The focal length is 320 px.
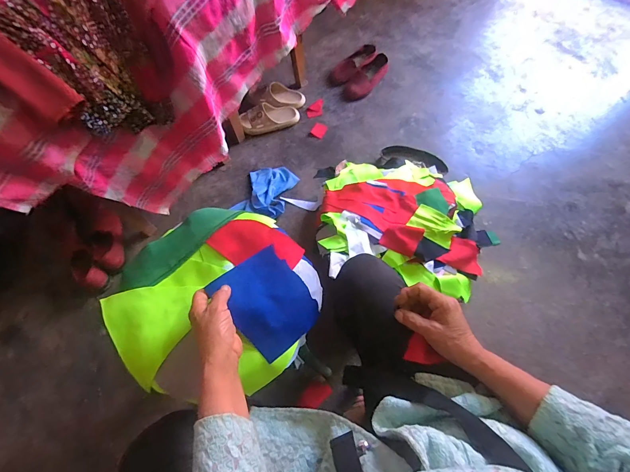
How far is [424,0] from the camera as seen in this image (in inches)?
57.64

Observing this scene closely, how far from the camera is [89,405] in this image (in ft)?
2.65

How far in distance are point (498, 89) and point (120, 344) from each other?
146.1cm

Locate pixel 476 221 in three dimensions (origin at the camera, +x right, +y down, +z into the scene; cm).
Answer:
(51.5, -4.7, 101.0)

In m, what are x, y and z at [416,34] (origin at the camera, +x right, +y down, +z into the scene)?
(0.433, -0.857, 1.354)

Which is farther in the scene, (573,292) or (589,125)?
(589,125)

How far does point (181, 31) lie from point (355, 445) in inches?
31.07

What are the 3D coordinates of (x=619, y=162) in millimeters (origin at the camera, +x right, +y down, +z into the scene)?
(1035, -249, 1079)

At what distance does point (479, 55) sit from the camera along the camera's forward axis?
4.326 ft

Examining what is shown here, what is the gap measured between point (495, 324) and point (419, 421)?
2.023 feet

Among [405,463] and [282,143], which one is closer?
[405,463]

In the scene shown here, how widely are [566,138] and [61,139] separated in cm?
152.3

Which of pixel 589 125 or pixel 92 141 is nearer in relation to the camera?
pixel 92 141

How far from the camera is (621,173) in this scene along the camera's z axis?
1065 mm

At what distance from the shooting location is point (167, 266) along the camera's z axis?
521 millimetres

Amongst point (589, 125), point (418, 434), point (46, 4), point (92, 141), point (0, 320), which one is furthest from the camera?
point (589, 125)

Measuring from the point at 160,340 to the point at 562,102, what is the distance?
153.3 centimetres

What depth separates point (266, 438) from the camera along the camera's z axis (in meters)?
0.46

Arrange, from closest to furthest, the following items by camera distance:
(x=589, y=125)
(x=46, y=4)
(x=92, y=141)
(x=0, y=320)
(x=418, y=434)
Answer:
1. (x=418, y=434)
2. (x=46, y=4)
3. (x=92, y=141)
4. (x=0, y=320)
5. (x=589, y=125)

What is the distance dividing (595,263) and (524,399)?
82.5cm

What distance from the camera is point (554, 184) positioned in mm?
1042

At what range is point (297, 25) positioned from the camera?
0.86m

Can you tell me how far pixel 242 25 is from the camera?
734 mm
